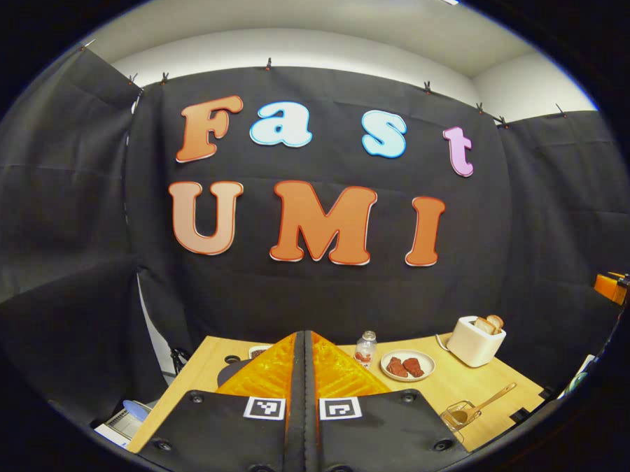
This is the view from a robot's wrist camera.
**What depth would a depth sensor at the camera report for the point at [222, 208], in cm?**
74.6 centimetres.

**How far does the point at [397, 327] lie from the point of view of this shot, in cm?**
83.5 centimetres.

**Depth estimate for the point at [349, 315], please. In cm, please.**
81.7 centimetres.

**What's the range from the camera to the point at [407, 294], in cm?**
82.5 centimetres.

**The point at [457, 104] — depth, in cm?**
76.8 centimetres.

